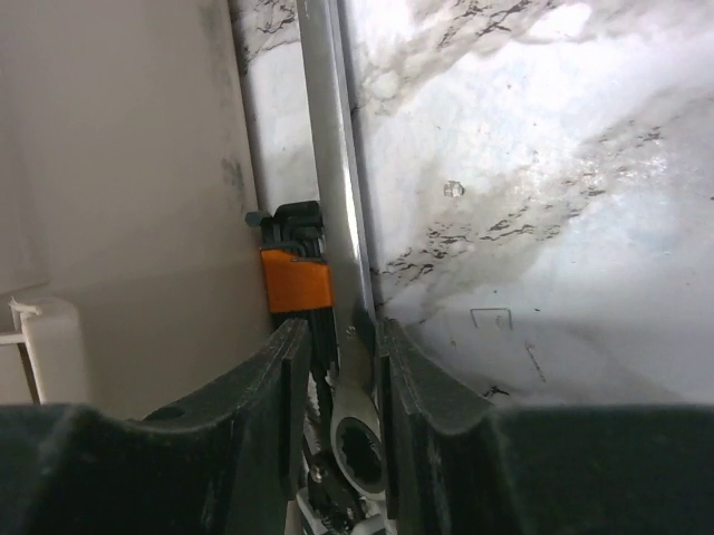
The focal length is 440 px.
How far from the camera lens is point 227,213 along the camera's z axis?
0.600ft

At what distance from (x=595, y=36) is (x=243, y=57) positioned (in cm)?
15.3

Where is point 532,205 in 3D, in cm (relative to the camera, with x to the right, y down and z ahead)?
(4.3, -1.6, 10.9)

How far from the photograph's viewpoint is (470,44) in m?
0.113

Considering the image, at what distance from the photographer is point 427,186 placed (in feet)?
0.432

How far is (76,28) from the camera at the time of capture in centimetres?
14.7

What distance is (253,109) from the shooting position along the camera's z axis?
0.196 metres

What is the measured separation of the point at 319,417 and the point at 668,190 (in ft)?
0.454

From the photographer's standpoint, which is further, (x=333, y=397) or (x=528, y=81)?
(x=333, y=397)

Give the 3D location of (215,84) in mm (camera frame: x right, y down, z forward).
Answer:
(-62, -80, 187)

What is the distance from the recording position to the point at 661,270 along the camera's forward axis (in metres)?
0.090

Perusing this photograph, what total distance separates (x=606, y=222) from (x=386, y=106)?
0.245ft

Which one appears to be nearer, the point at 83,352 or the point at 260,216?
the point at 83,352

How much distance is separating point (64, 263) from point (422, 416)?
0.128 m

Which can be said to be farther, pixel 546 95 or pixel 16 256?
pixel 16 256

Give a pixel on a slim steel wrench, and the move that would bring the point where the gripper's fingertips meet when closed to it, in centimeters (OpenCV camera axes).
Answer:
(333, 188), offset (-0.3, -4.8, 0.2)

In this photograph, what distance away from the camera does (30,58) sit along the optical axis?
137 millimetres

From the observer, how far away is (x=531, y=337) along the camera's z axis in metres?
0.115
